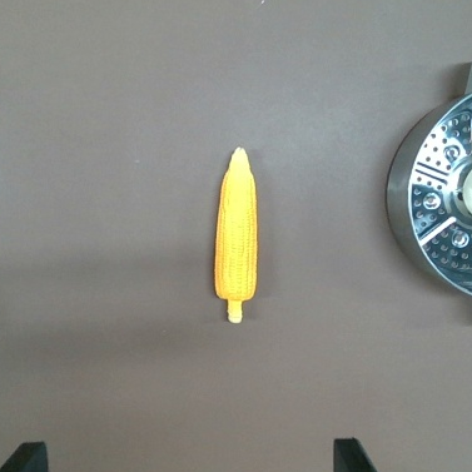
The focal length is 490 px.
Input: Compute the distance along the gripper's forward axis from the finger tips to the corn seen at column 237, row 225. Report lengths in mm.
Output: 410 mm
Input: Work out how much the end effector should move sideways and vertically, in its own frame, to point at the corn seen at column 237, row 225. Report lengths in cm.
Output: right 2.9 cm, up 6.5 cm
